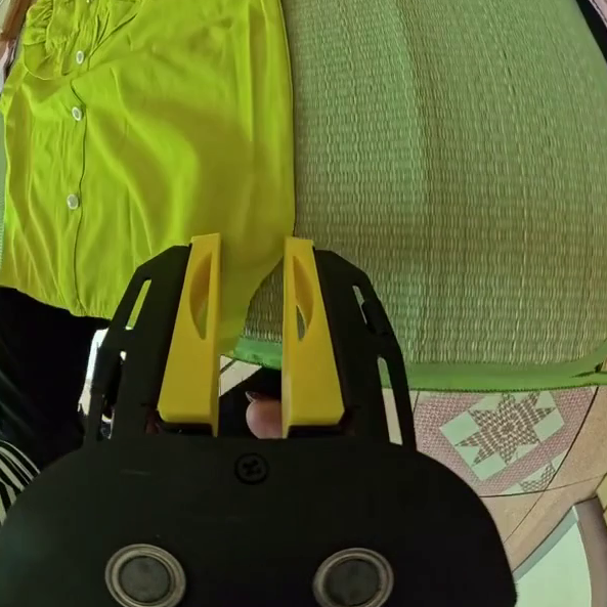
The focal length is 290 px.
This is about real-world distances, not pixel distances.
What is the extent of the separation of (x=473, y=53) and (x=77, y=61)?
1.309ft

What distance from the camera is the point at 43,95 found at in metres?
0.198

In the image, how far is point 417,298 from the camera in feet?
0.457

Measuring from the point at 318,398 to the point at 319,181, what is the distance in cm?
11.5

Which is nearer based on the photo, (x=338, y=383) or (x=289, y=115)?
(x=338, y=383)

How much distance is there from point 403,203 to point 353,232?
1.16 inches

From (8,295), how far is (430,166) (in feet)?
1.865

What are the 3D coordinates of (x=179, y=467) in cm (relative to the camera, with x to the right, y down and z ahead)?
(-2.2, 3.3, 4.8)

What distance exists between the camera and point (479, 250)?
0.419 feet

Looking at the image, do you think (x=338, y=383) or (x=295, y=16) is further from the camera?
(x=295, y=16)

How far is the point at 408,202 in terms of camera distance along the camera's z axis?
5.24 inches

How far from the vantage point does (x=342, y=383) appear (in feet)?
0.243

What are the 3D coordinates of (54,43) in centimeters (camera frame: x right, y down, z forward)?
(-33.9, -35.2, 18.1)

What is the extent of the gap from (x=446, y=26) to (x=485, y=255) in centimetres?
13.4

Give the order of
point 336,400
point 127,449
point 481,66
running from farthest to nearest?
point 481,66
point 336,400
point 127,449

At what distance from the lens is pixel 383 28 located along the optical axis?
0.117 meters

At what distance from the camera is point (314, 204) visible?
0.147 metres

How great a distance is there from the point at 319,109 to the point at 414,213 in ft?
0.256

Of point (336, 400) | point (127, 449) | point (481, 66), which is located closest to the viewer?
point (127, 449)

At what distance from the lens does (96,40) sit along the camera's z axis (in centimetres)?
17.0

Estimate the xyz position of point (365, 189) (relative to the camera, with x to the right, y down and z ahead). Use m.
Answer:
(0.033, -0.056, 0.138)

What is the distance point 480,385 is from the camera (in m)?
0.136

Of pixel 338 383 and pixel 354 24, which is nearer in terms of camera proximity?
pixel 338 383
